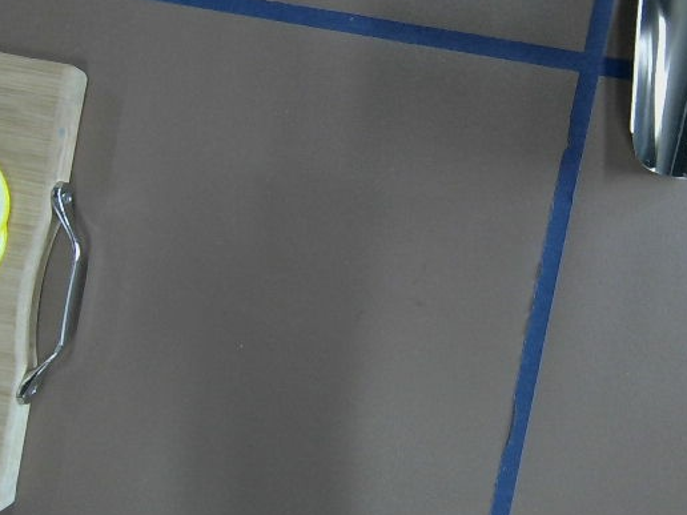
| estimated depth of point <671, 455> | 0.32 m |
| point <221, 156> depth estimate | 0.33 m |
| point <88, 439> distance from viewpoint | 0.34 m |
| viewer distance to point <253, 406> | 0.33 m |
